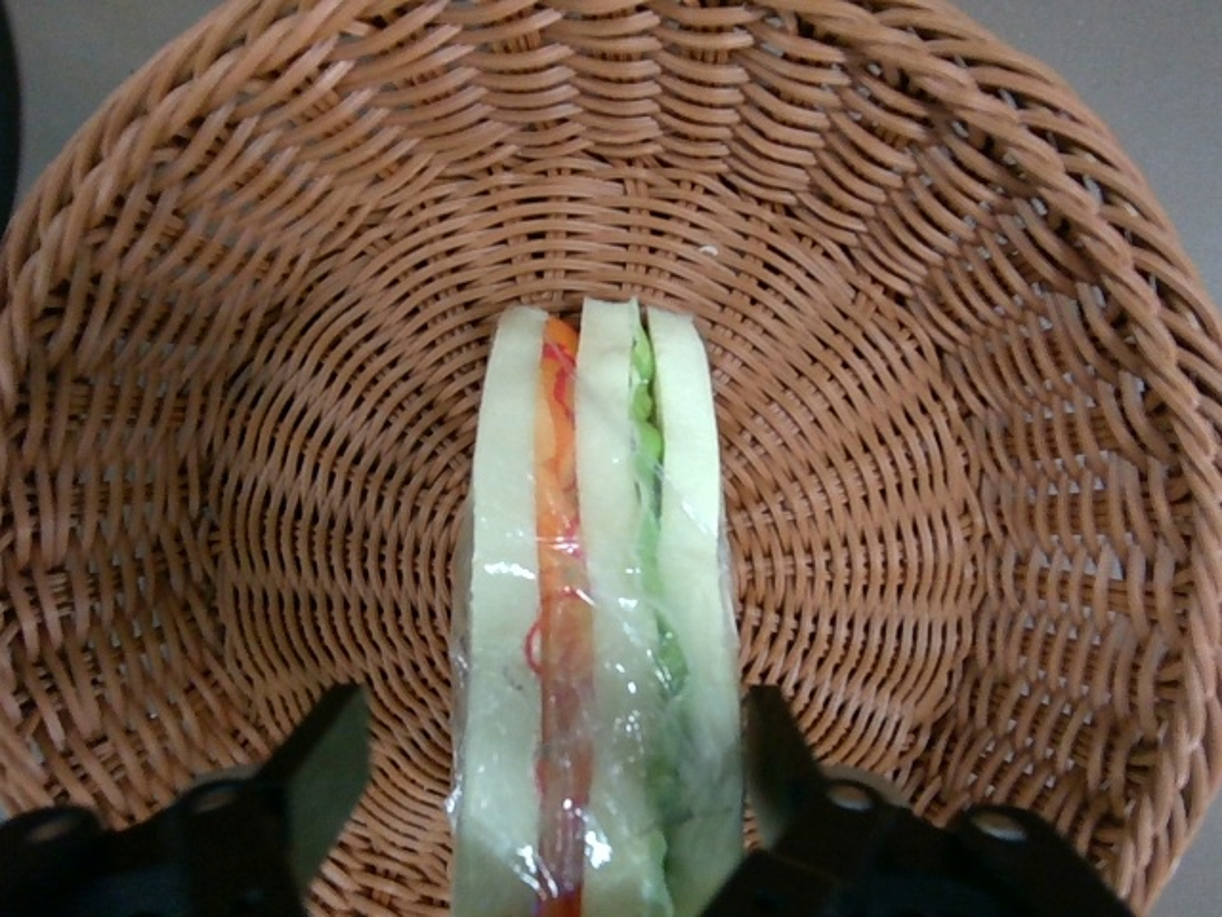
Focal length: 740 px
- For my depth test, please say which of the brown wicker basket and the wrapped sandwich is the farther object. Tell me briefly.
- That would be the brown wicker basket.
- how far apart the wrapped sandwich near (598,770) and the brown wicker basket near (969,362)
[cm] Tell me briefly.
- roughly 13.6 cm
